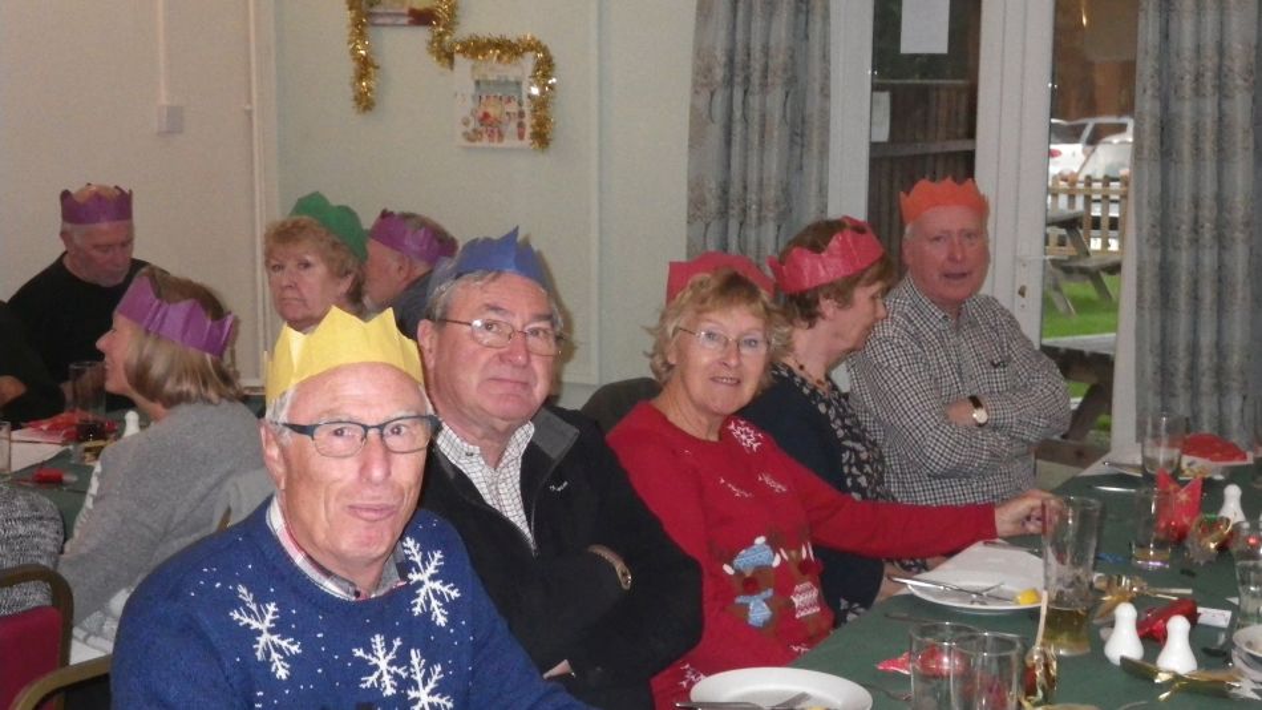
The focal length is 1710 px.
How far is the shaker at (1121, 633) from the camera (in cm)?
223.0
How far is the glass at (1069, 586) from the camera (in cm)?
226.8
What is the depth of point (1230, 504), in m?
2.897
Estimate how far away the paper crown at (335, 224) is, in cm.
350.0
